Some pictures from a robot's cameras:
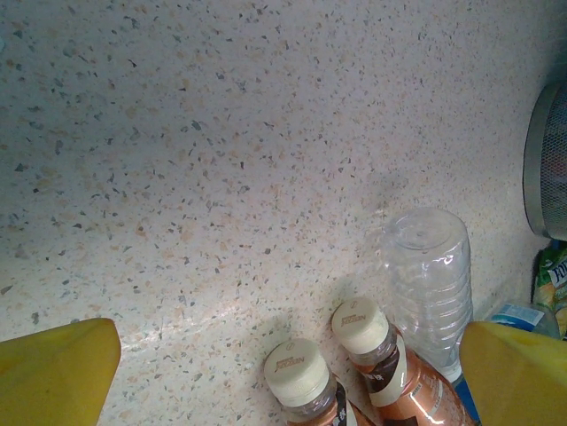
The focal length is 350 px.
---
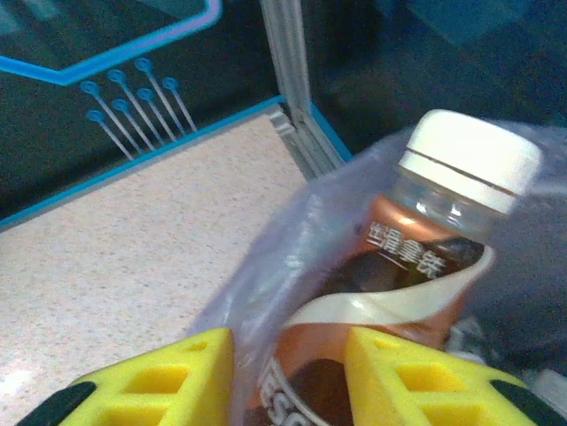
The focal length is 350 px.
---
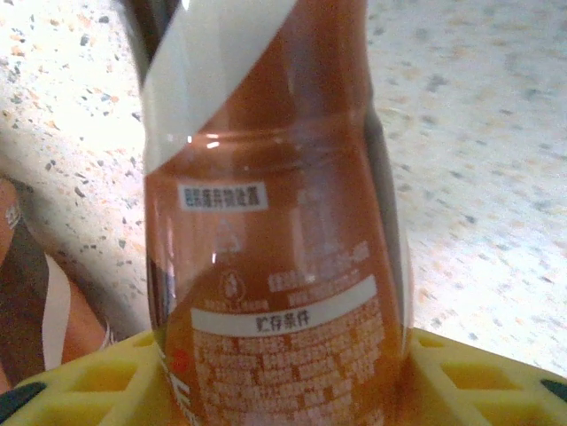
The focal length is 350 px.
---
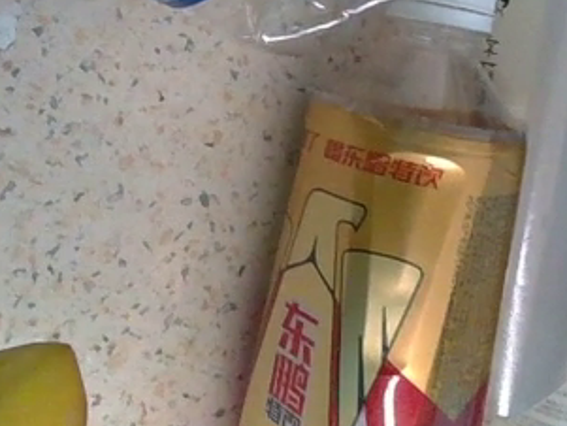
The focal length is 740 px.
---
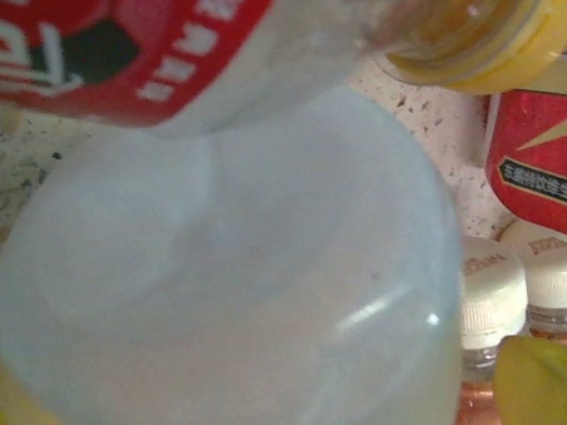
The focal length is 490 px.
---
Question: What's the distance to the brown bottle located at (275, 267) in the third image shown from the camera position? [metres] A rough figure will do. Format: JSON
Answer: {"result_m": 0.06}

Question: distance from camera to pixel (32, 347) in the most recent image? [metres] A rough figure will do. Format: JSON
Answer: {"result_m": 0.07}

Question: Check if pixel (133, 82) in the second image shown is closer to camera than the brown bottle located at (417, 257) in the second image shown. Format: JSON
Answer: {"result": false}

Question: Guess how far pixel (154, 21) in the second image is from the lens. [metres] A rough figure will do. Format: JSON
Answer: {"result_m": 0.41}

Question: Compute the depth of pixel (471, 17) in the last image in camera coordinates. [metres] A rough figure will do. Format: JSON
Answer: {"result_m": 0.07}

